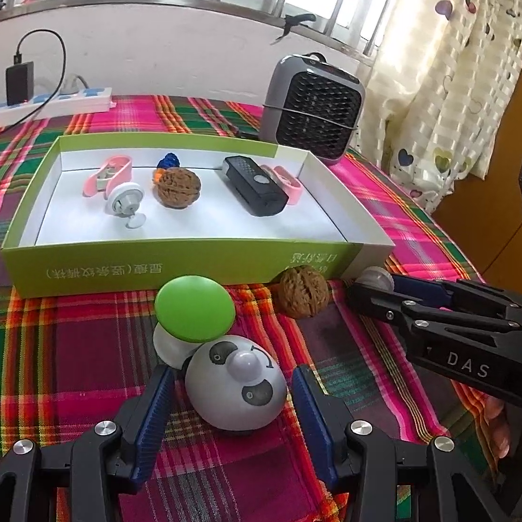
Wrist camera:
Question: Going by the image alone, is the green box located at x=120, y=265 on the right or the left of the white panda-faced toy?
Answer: left

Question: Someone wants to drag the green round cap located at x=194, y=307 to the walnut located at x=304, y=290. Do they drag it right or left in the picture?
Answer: right

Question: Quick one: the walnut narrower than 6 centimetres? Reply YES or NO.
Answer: YES

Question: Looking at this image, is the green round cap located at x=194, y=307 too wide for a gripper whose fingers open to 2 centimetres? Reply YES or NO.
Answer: YES

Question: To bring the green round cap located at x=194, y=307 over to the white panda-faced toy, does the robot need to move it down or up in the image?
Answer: down

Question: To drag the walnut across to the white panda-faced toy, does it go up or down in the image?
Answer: down

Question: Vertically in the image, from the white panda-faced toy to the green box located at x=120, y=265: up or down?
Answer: up

